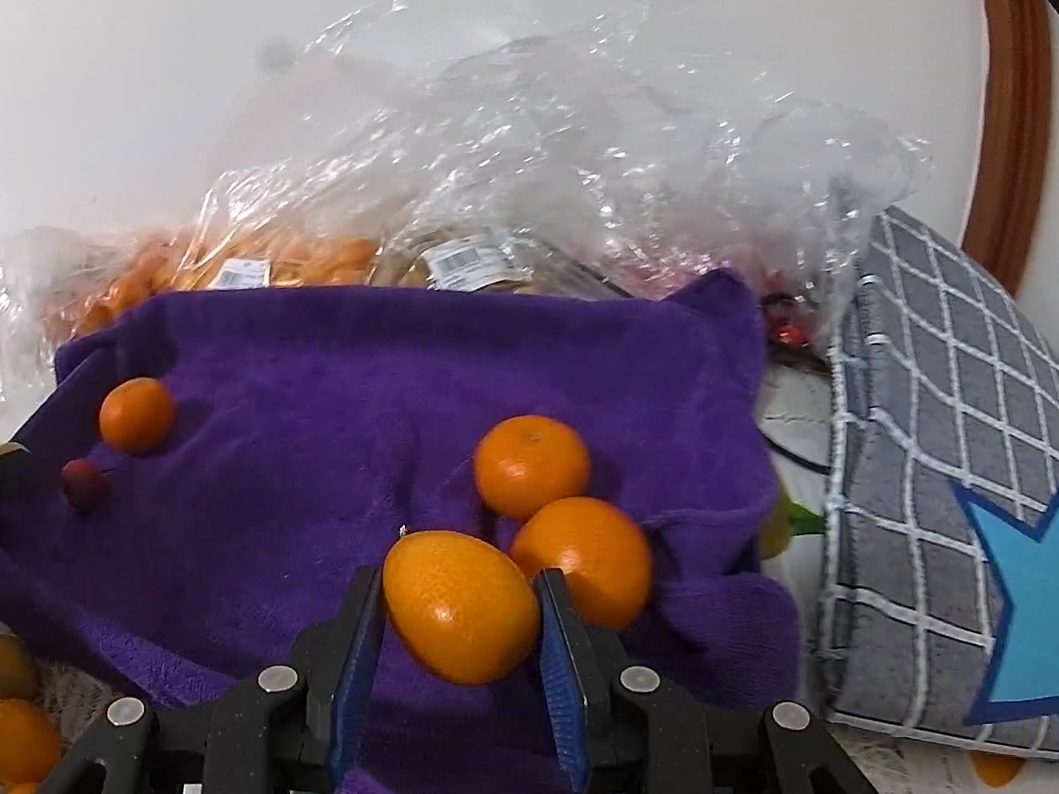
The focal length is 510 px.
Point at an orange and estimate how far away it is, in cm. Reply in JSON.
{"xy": [464, 608], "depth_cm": 9.8}
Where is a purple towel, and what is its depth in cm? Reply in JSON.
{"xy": [334, 413], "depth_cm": 23.5}
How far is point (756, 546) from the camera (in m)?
0.13
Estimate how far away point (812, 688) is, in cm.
12.5
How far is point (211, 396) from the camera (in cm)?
25.4
